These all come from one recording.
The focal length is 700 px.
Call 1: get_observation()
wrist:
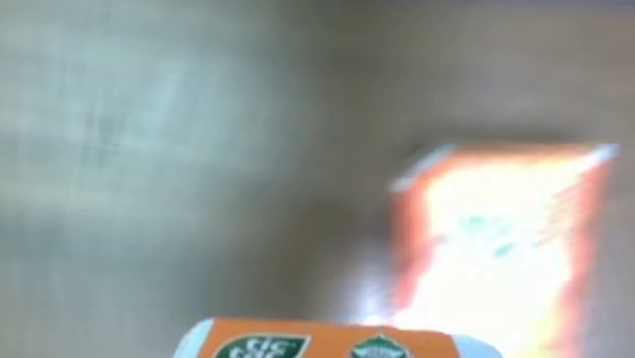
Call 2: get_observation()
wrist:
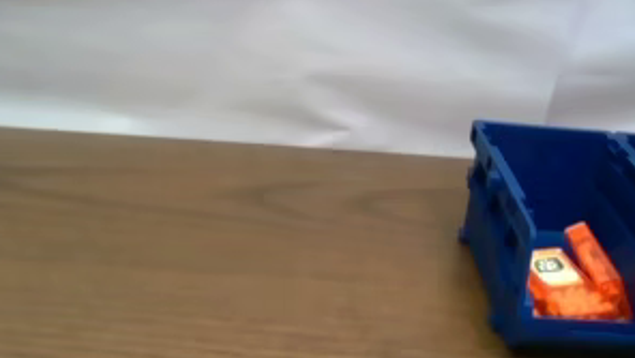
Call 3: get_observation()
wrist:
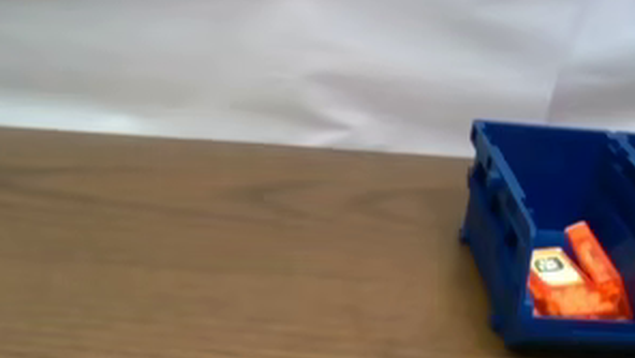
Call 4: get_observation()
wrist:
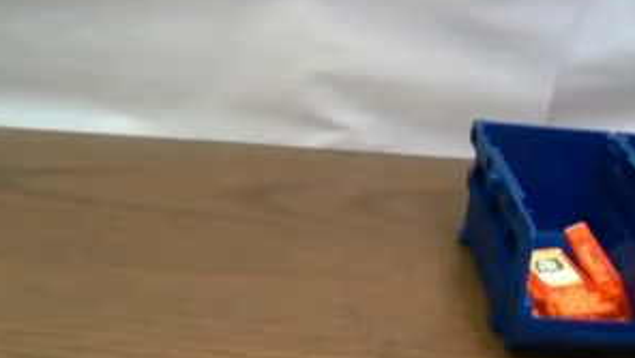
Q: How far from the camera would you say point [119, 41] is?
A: The distance from the camera to point [119, 41] comes out to 59.6 cm.
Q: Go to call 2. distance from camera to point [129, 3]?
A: The camera sees point [129, 3] at a depth of 58.2 cm.
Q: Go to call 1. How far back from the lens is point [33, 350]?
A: The scene depth at point [33, 350] is 17.9 cm.
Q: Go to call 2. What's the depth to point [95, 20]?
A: Measured from the camera, point [95, 20] is 58.8 cm away.
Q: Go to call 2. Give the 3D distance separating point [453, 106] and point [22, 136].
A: Point [453, 106] and point [22, 136] sit about 37.5 cm from each other.
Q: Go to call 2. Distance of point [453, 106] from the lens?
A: Looking through the camera, point [453, 106] is about 61.1 cm away.
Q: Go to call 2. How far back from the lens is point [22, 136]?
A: Relative to the camera, point [22, 136] sits at a depth of 61.1 cm.
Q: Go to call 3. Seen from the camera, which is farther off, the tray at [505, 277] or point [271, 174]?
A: Ranking the tray at [505, 277] and point [271, 174] by depth, the farther comes out as point [271, 174].
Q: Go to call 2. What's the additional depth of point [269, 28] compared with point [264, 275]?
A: The distance from the camera to point [269, 28] exceeds that to point [264, 275] by 14.4 cm.
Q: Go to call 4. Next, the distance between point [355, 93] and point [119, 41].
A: Straight-line distance, point [355, 93] to point [119, 41]: 20.2 cm.
